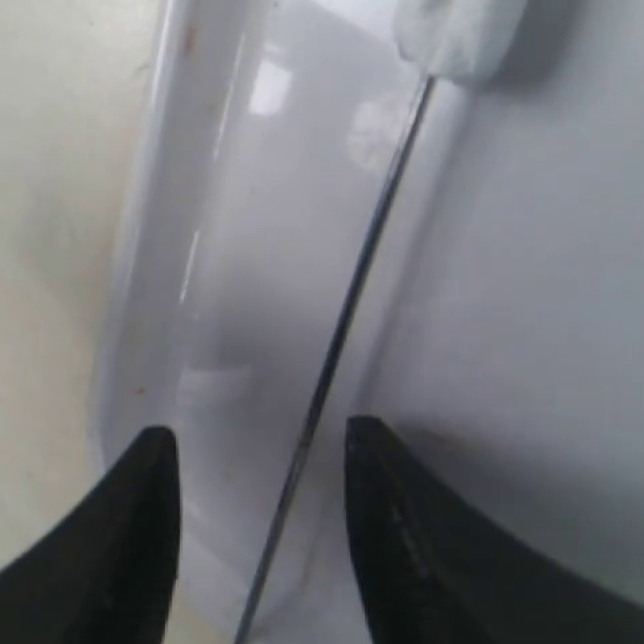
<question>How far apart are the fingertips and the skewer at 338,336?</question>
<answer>1.3 in.</answer>
